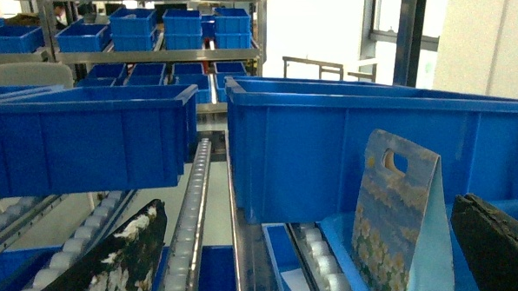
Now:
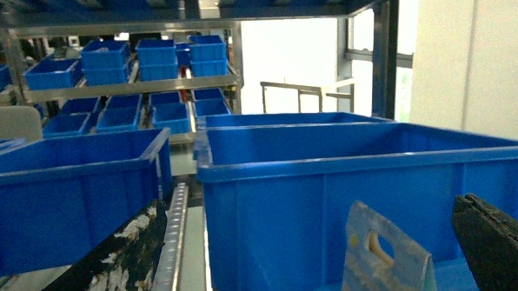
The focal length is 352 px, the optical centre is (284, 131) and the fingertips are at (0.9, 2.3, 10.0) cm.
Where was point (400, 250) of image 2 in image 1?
[413, 159]
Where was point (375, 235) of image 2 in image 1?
[391, 155]
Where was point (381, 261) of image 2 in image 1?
[394, 174]
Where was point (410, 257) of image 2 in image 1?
[422, 162]
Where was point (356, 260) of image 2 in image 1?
[372, 178]
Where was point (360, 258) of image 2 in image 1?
[376, 175]
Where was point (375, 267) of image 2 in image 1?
[389, 180]
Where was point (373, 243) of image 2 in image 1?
[388, 163]
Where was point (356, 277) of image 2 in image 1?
[371, 194]
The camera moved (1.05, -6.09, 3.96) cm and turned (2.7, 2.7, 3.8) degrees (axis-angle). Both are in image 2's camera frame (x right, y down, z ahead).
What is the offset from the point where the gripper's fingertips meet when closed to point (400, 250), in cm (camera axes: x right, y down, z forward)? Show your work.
Same point in image 1: (413, 159)
Lens distortion: small
With the camera's turn undone = (413, 159) rotated by (-2.7, -2.7, -3.8) degrees = (397, 167)
Disparity in y = 167 - 250 = -83 px
Pixels from centre = 167 - 131 = 36 px
Depth = (focal length * move down - pixels from centre * move ahead) / disparity = (352 * (-6.09) - 36 * 3.96) / (-83) = (-2143.68 - 142.56) / (-83) = -2286.24 / (-83) = 27.5 cm
Right of the camera ~ 9.1 cm
Down from the camera ~ 9.5 cm
Offset = (right, down, depth) - fingertips = (9.1, 9.5, 27.5) - (0.9, 2.3, 10.0) = (8.2, 7.2, 17.5) cm
Between the fingers? no
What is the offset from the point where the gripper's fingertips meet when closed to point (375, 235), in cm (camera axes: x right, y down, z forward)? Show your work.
Same point in image 1: (391, 155)
Lens distortion: small
With the camera's turn undone = (391, 155) rotated by (-2.7, -2.7, -3.8) degrees = (375, 165)
Disparity in y = 165 - 235 = -70 px
Pixels from centre = 165 - 131 = 34 px
Depth = (focal length * move down - pixels from centre * move ahead) / disparity = (352 * (-6.09) - 34 * 3.96) / (-70) = (-2143.68 - 134.64) / (-70) = -2278.32 / (-70) = 32.5 cm
Right of the camera ~ 8.5 cm
Down from the camera ~ 9.8 cm
Offset = (right, down, depth) - fingertips = (8.5, 9.8, 32.5) - (0.9, 2.3, 10.0) = (7.6, 7.5, 22.5) cm
Between the fingers? no
